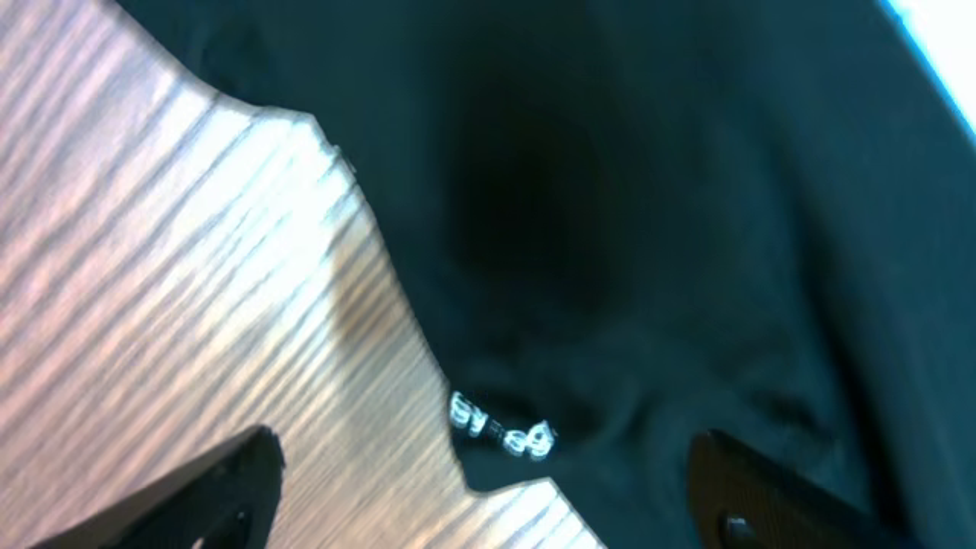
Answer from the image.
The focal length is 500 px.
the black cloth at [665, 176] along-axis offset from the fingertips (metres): 0.08
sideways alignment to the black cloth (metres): 0.05 to the right
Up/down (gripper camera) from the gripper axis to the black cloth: up
